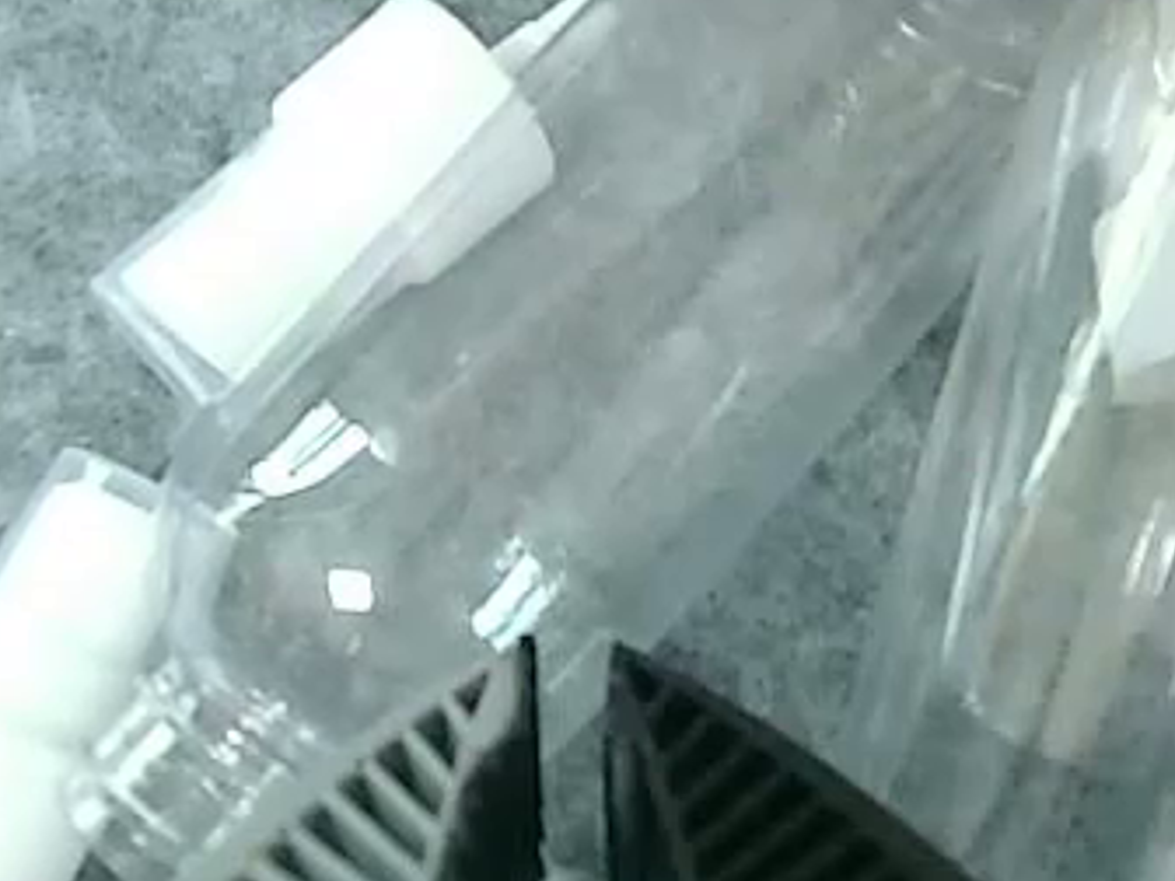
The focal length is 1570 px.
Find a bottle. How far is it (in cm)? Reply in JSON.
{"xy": [540, 438], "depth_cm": 15.8}
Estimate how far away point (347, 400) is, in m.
0.157
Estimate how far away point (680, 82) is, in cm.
17.0
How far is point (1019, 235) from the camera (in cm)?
16.3
